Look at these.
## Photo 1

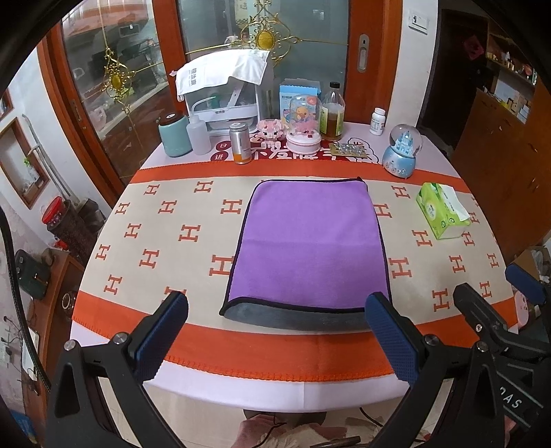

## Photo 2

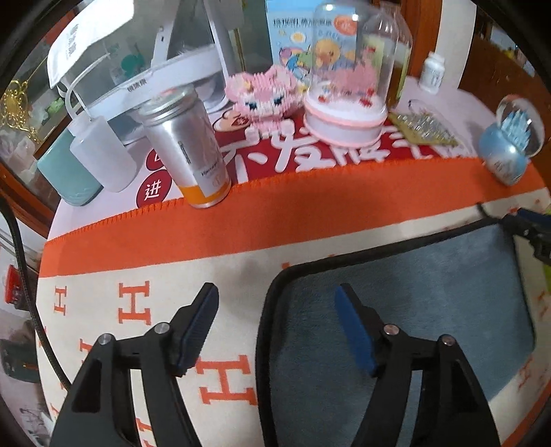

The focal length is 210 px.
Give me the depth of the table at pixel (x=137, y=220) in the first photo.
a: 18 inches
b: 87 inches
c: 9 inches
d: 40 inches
a

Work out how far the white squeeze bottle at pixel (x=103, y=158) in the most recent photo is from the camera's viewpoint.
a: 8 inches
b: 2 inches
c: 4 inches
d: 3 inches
a

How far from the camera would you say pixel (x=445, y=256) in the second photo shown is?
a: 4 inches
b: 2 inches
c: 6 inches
c

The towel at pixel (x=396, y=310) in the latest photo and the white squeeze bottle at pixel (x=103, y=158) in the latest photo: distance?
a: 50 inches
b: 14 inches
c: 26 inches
b

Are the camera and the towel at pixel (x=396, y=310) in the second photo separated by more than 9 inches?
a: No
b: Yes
a

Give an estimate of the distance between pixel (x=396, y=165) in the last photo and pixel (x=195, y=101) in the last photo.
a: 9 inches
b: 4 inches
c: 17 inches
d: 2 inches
a

